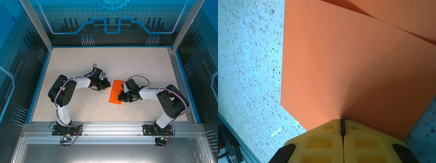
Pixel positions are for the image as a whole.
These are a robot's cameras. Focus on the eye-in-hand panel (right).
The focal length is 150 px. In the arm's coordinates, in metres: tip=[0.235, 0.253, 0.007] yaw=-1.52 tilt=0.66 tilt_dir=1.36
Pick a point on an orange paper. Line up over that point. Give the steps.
Orange paper: at (364, 62)
Spot straight below the gripper: (345, 126)
Gap right in the image ≈ 0.012 m
Gap up in the image ≈ 0.042 m
Image right, in the arm's axes = (cos(yaw), sin(yaw)) = (cos(-1.52), sin(-1.52)) = (0.051, -0.999)
Image up, in the arm's axes = (-sin(yaw), cos(yaw)) = (0.999, 0.051)
Move = gap right * image right + gap up * image up = 0.012 * (0.051, -0.999) + 0.042 * (0.999, 0.051) = (0.043, -0.010) m
New position = tip + move = (0.235, 0.253) + (0.043, -0.010) = (0.278, 0.243) m
Distance to move = sqrt(0.043^2 + (-0.010)^2) = 0.044 m
Lined up to begin with (within 0.02 m)? 0.044 >= 0.02, so no
